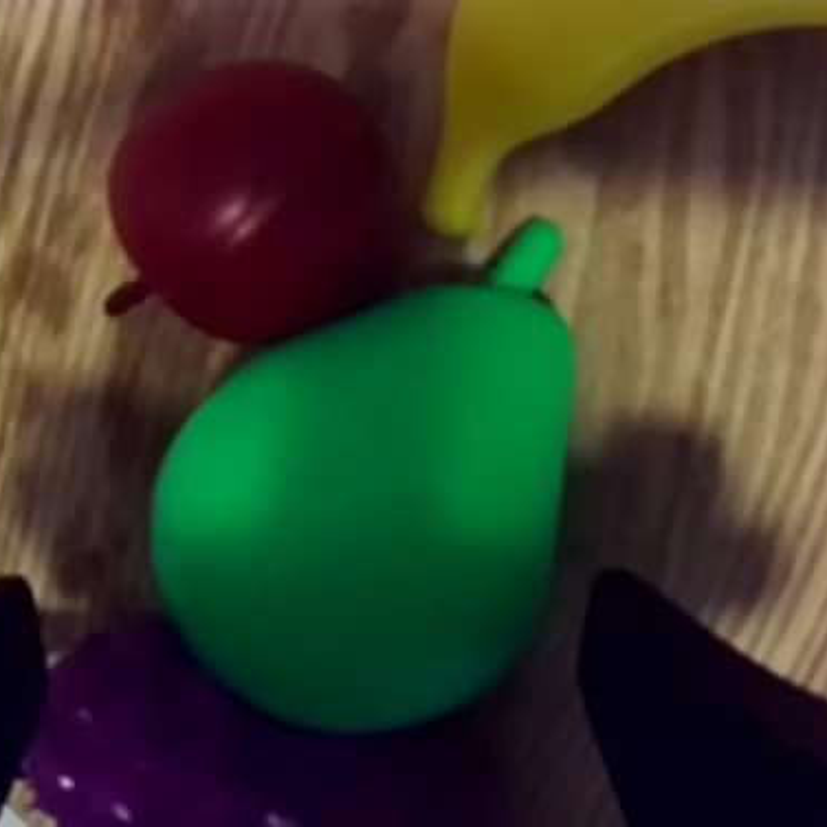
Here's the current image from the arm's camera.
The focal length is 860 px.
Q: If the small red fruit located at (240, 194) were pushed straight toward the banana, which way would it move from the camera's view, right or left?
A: Right
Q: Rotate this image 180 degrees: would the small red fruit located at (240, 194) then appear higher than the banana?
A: Yes
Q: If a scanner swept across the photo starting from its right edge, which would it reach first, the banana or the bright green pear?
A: The banana
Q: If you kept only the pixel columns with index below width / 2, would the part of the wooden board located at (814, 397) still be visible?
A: No
